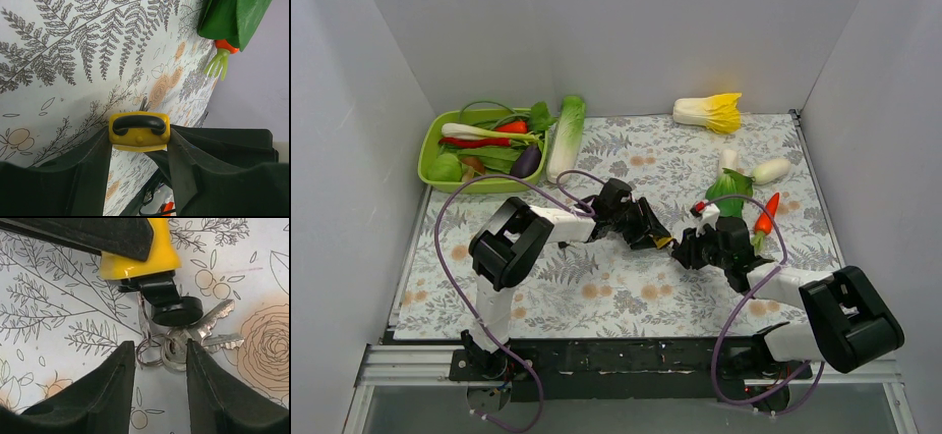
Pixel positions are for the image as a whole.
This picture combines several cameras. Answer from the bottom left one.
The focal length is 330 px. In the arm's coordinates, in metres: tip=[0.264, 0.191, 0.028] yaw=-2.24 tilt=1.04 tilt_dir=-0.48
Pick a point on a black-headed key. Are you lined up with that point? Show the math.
Black-headed key: pixel (175, 306)
Going straight down, the gripper lands at: (167, 348)
Error right in the image: about 0.011 m
Error up in the image: about 0.016 m
Image right, in the arm's axes = (cos(yaw), sin(yaw)) = (cos(-2.24), sin(-2.24)) = (-0.620, -0.784)
Image up, in the arm's axes = (-sin(yaw), cos(yaw)) = (0.784, -0.620)
Move = error right * image right + error up * image up = 0.011 * (-0.620, -0.784) + 0.016 * (0.784, -0.620) = (0.006, -0.019) m
Goal = tip + move = (0.264, 0.191) + (0.006, -0.019) = (0.270, 0.172) m
Length of the move = sqrt(0.006^2 + (-0.019)^2) = 0.01992 m
Lined up (within 0.02 m)? 0.01992 < 0.02, so yes
